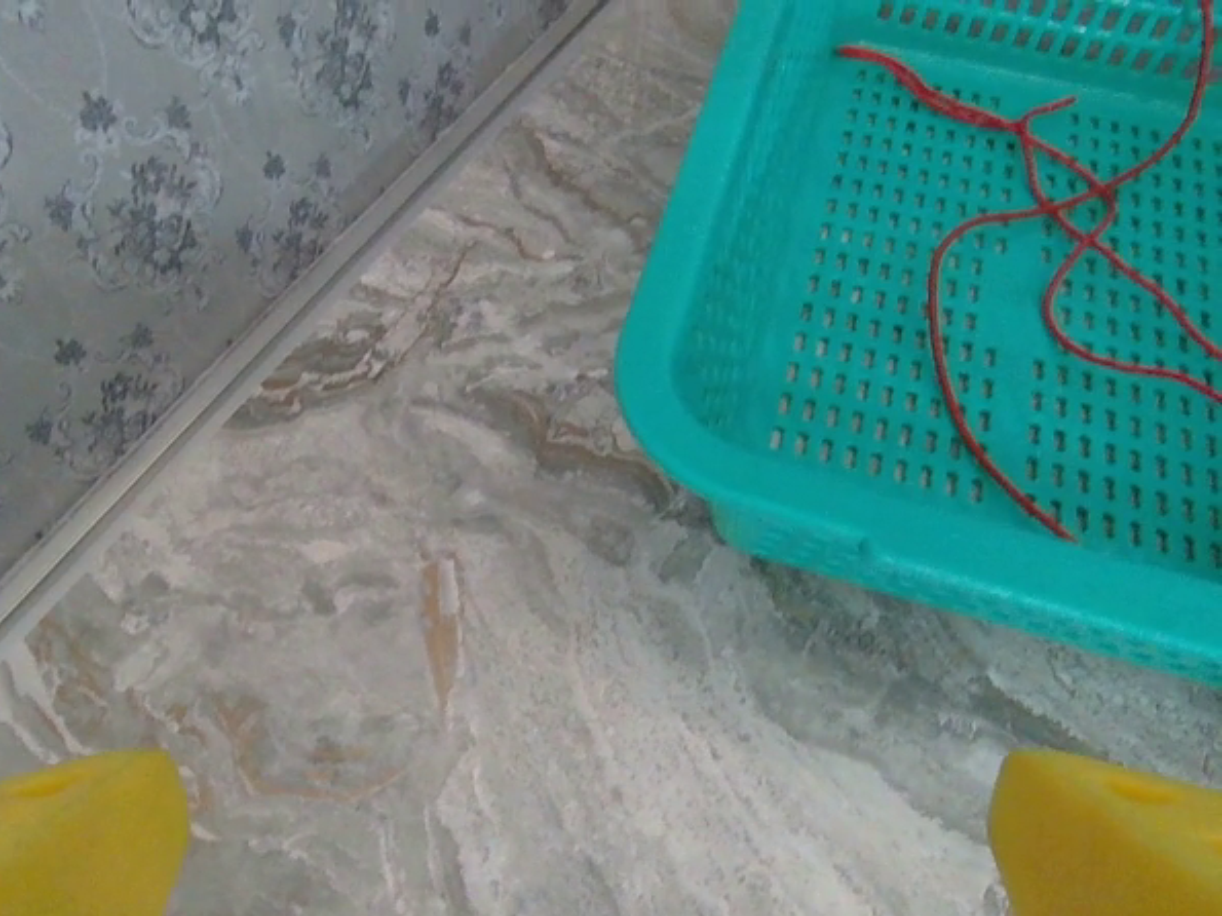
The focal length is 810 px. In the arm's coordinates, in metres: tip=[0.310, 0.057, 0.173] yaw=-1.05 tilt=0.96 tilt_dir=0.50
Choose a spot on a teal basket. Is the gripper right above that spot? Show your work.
Teal basket: at (777, 370)
Spot straight below the gripper: (572, 885)
Offset right in the picture ≈ 0.077 m
Offset up in the picture ≈ 0.176 m
Picture right, in the arm's axes = (cos(yaw), sin(yaw)) = (cos(-1.05), sin(-1.05)) = (0.498, -0.867)
Picture up, in the arm's axes = (-sin(yaw), cos(yaw)) = (0.867, 0.498)
Move = offset right * picture right + offset up * picture up = 0.077 * (0.498, -0.867) + 0.176 * (0.867, 0.498) = (0.191, 0.021) m
Target = tip + move = (0.310, 0.057) + (0.191, 0.021) = (0.501, 0.078) m
Length of the move = sqrt(0.191^2 + 0.021^2) = 0.192 m
Lined up (within 0.02 m)? 0.192 >= 0.02, so no
